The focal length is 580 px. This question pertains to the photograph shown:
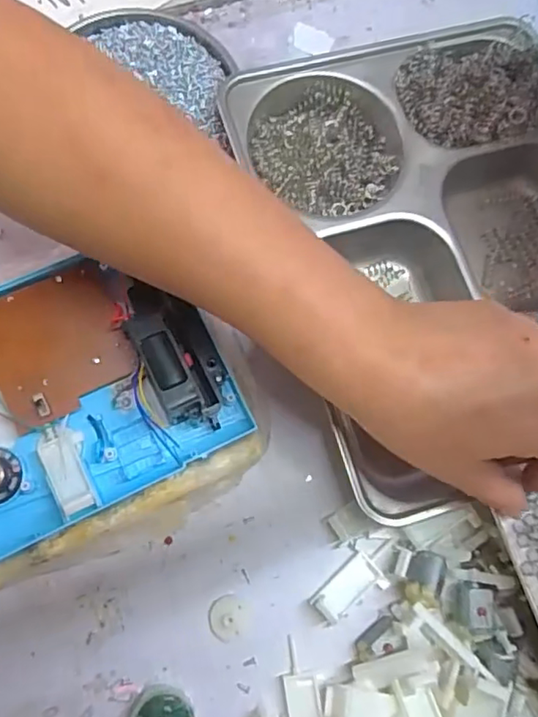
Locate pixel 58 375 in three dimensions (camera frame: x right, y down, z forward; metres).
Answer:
(-0.114, 0.010, 0.303)

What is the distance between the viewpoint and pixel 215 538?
0.33m

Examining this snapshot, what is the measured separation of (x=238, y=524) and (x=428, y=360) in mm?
155

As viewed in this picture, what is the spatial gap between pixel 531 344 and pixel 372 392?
2.70 inches

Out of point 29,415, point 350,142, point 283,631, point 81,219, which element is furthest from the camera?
point 350,142

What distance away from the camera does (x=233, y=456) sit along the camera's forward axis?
0.31 m

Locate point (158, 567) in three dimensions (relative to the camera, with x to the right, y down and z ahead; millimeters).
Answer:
(-64, 118, 323)

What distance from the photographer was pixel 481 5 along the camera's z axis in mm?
454

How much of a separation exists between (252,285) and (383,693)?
0.743 ft

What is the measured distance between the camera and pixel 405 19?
44.4 centimetres

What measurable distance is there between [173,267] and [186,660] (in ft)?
0.70

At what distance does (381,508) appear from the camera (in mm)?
311

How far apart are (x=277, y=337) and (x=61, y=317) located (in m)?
0.14

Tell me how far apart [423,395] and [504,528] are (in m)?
0.11

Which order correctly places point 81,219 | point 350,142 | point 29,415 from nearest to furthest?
point 81,219, point 29,415, point 350,142

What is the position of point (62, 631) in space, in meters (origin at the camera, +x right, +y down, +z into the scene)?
(-0.113, 0.148, 0.305)

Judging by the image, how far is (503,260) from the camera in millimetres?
402

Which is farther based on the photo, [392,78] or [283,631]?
[392,78]

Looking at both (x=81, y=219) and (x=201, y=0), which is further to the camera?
(x=201, y=0)

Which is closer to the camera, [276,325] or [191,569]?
[276,325]

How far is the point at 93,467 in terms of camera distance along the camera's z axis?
302 millimetres

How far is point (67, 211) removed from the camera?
0.23m

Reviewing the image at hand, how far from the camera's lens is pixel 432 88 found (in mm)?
386
